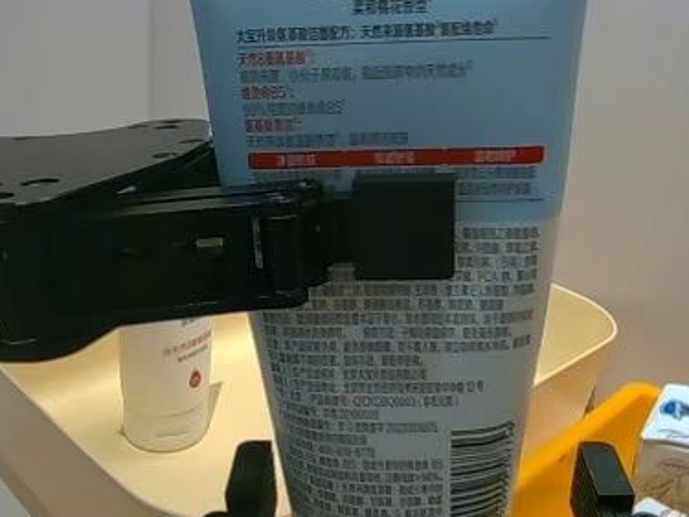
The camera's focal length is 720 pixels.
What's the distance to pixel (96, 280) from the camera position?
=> 109 millimetres.
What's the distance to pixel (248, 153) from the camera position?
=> 122 millimetres.
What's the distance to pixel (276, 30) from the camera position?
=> 116 millimetres.
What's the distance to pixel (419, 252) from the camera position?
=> 116 millimetres.
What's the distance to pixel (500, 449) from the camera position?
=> 137 millimetres.
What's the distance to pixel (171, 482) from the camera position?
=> 392 millimetres.
